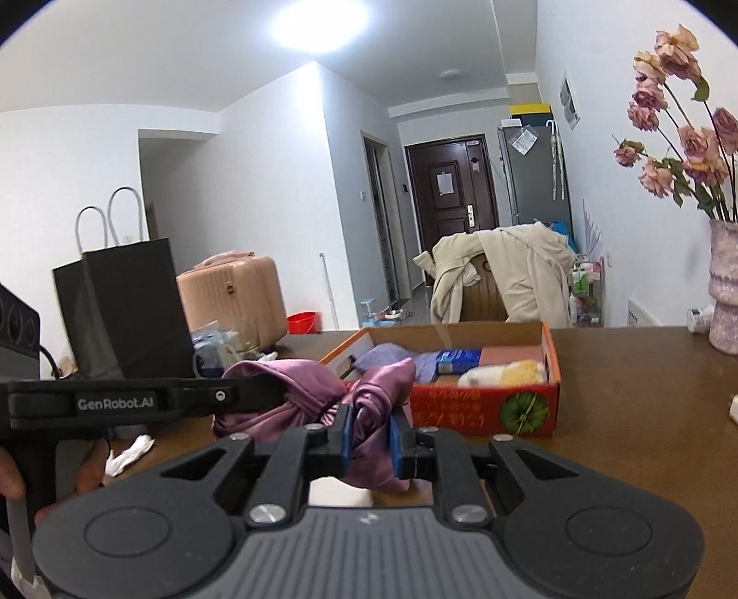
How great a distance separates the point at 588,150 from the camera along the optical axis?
1559 mm

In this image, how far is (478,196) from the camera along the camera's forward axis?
438.2 centimetres

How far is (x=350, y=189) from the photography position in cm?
310.4

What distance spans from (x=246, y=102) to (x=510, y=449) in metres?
3.932

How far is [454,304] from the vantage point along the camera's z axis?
4.003ft

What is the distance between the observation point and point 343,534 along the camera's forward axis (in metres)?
0.052

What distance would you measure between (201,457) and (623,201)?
1.726 metres

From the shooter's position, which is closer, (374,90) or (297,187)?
(297,187)

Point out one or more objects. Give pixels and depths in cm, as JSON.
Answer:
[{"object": "black paper bag", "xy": [125, 314], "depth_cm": 47.6}, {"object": "cloth", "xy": [369, 406], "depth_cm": 13.4}]

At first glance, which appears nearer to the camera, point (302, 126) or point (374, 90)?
point (302, 126)

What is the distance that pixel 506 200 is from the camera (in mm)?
4196

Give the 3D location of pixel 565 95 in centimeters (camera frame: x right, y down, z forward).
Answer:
(126.5, -154.8, 155.9)

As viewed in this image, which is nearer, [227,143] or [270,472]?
[270,472]

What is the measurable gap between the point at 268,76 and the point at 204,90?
0.643m

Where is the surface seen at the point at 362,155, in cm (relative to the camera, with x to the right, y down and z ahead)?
(-9.4, -191.8, 336.6)

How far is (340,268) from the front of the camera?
3.097 metres

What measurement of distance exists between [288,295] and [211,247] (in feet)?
3.975

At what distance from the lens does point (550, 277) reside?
1057 mm
